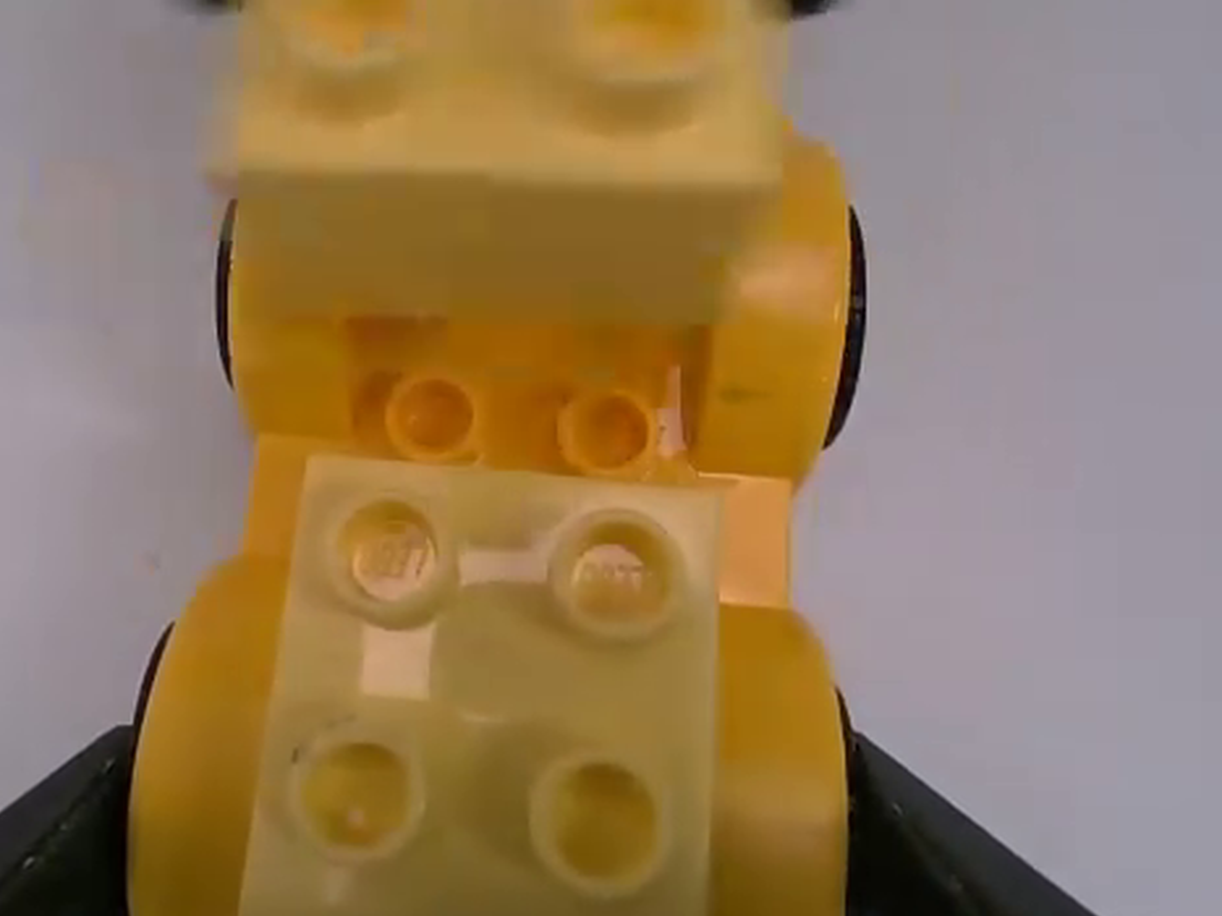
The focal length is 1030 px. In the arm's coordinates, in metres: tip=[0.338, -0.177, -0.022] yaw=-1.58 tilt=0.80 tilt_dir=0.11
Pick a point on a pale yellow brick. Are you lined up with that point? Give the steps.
Pale yellow brick: pixel (501, 736)
Going straight down, the gripper lands at: (475, 788)
Error right in the picture ≈ 0.005 m
Error up in the picture ≈ 0.004 m
Picture right, in the arm's axes = (cos(yaw), sin(yaw)) = (cos(-1.58), sin(-1.58)) = (-0.009, -1.000)
Picture up, in the arm's axes = (-sin(yaw), cos(yaw)) = (1.000, -0.009)
Move = error right × picture right + error up × picture up = 0.005 × (-0.009, -1.000) + 0.004 × (1.000, -0.009) = (0.004, -0.005) m
Target = tip + move = (0.338, -0.177) + (0.004, -0.005) = (0.342, -0.182) m
Distance to move = √(0.004² + (-0.005)²) = 0.006 m
Lined up (within 0.02 m)? 0.006 < 0.02, so yes
